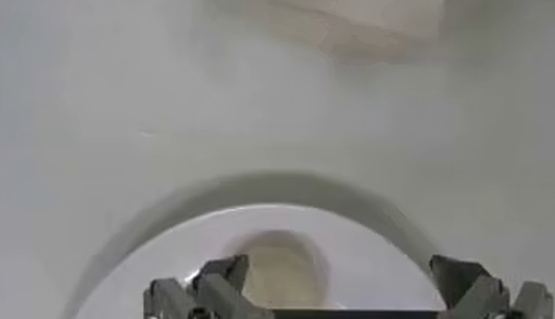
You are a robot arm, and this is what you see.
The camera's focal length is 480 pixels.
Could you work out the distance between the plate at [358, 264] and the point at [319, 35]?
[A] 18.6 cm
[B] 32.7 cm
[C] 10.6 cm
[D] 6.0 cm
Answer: A
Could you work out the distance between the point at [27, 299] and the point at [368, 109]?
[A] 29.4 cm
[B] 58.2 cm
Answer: A
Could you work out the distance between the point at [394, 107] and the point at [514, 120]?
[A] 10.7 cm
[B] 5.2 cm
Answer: A
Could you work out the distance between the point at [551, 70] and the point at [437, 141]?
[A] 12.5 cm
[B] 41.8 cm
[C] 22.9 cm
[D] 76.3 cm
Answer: A
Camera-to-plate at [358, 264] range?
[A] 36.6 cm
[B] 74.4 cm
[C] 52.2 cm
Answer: A
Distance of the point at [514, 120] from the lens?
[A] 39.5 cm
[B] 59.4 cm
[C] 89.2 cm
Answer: A
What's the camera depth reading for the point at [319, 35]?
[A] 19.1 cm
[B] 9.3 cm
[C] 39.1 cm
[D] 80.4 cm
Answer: C
